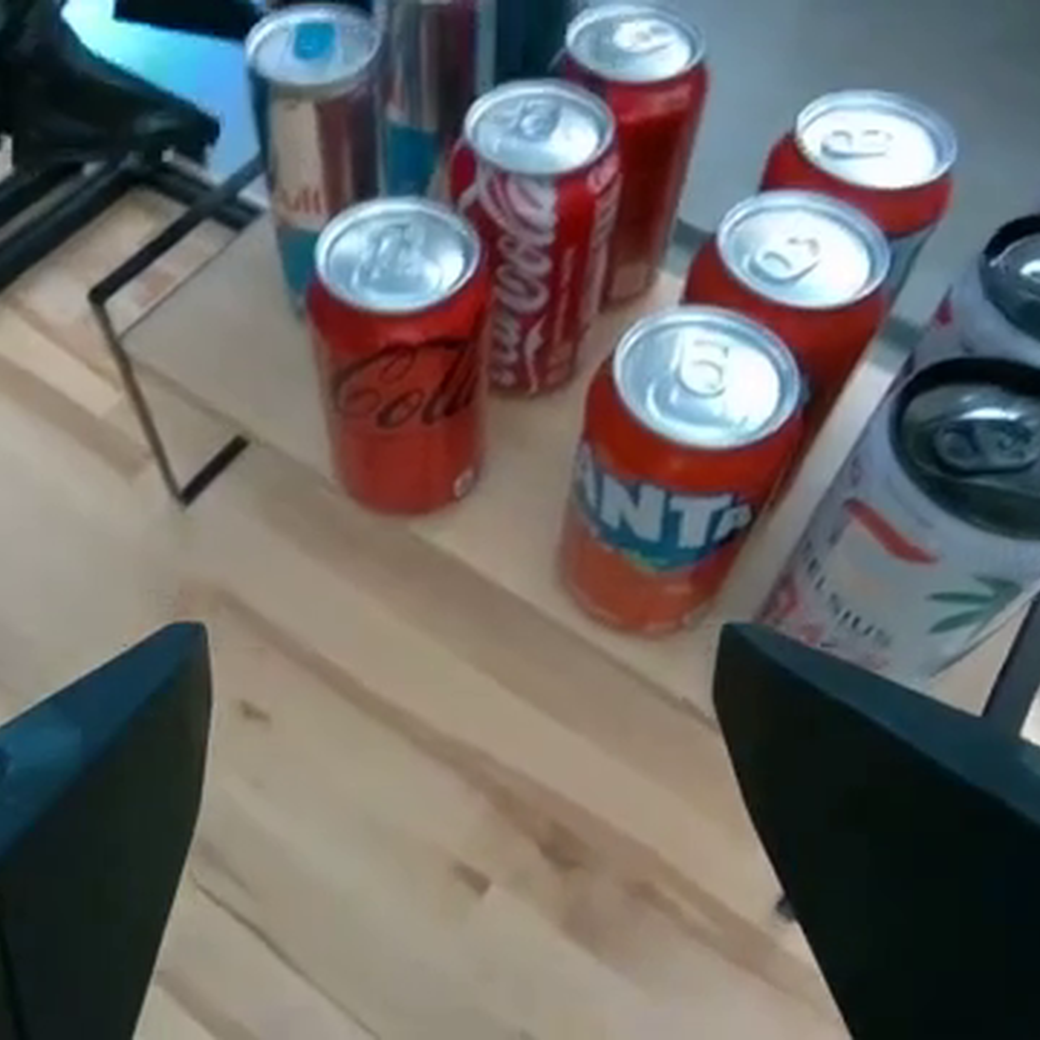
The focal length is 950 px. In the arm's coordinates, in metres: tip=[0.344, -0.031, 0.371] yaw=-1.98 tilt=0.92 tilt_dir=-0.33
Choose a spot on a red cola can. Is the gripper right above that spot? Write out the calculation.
Red cola can: pixel (862, 148)
Going straight down, the gripper lands at: (508, 999)
Gap right in the picture ~ 0.139 m
Gap up in the picture ~ 0.247 m
Picture right, in the arm's axes = (cos(yaw), sin(yaw)) = (cos(-1.98), sin(-1.98)) = (-0.398, -0.917)
Picture up, in the arm's axes = (-sin(yaw), cos(yaw)) = (0.917, -0.398)
Move = gap right * picture right + gap up * picture up = 0.139 * (-0.398, -0.917) + 0.247 * (0.917, -0.398) = (0.171, -0.226) m
Target = tip + move = (0.344, -0.031) + (0.171, -0.226) = (0.515, -0.257) m
Length of the move = sqrt(0.171**2 + (-0.226)**2) = 0.283 m
Lined up (within 0.02 m)? 0.283 >= 0.02, so no
